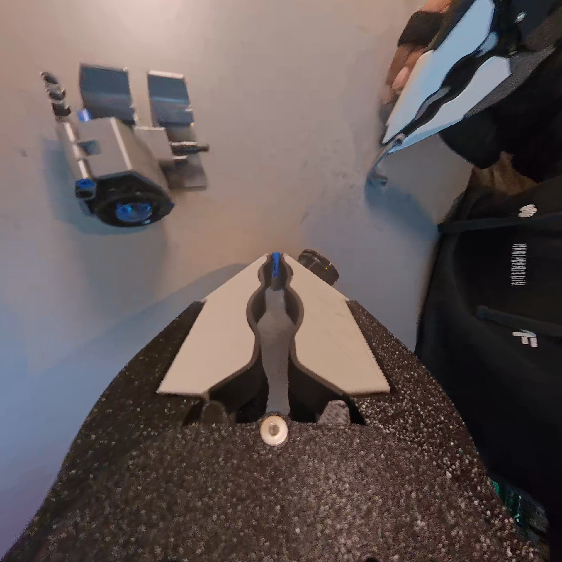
depth reading for the grey brick-built assembly located at (121, 152) (millimeters) = 96
depth reading for the white table located at (273, 137) (millimeters) = 187
depth reading for the surface at (519, 65) (millimeters) = 189
depth reading for the surface at (256, 176) (millimeters) = 180
